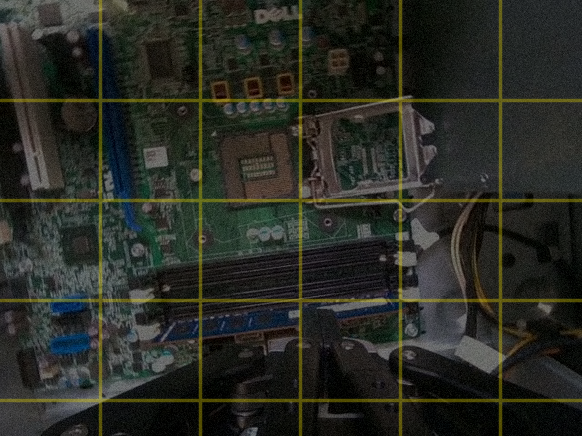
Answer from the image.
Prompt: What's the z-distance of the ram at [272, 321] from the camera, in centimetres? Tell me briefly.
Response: 19.7 centimeters or so.

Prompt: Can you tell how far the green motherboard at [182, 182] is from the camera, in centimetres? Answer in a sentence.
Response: It's about 21.0 centimeters away.

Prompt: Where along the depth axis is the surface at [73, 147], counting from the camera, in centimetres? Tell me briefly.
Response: Depth: 20.5 centimeters.

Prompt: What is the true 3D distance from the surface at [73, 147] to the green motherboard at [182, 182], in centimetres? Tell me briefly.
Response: Roughly 6.5 centimeters in a straight line.

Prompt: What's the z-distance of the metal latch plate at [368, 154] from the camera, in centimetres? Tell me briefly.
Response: Roughly 21.1 centimeters from the viewpoint.

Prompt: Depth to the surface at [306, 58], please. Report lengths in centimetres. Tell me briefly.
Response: Depth: 20.4 centimeters.

